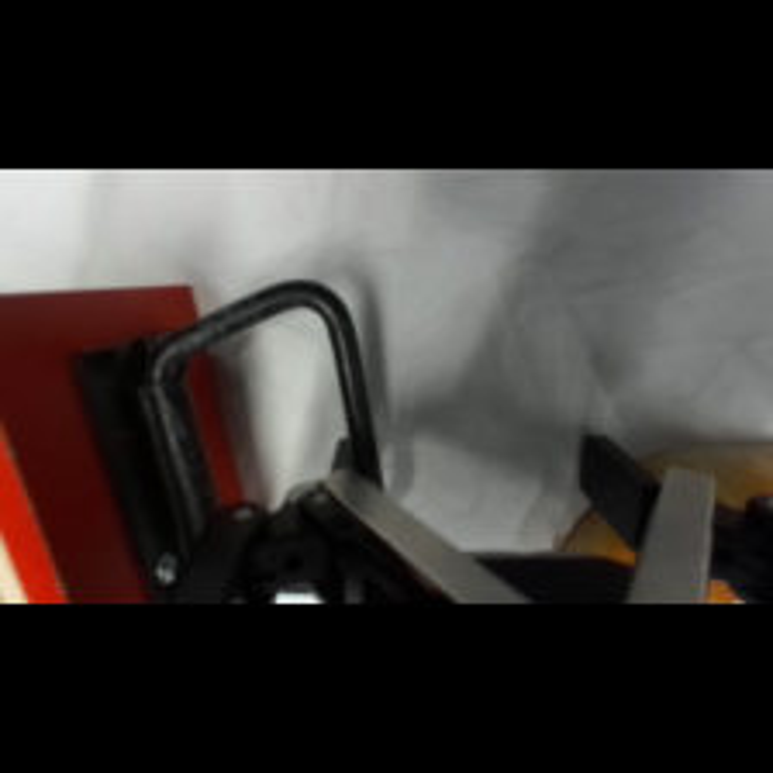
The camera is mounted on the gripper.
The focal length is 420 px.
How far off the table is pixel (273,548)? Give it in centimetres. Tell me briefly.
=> It's 7.1 cm up.
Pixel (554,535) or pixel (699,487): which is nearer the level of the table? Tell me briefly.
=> It's pixel (554,535).
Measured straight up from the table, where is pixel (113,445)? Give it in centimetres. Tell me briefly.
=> It's 5.7 cm up.
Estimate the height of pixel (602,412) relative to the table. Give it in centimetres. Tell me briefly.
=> It's 0.0 cm up.
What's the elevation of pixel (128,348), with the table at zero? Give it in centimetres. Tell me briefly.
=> Its height is 4.4 cm.
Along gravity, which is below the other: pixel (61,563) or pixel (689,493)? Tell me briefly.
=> Pixel (689,493) is lower.
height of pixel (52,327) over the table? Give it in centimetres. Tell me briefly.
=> Its height is 6.0 cm.
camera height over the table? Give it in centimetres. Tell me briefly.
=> It's 15.2 cm up.
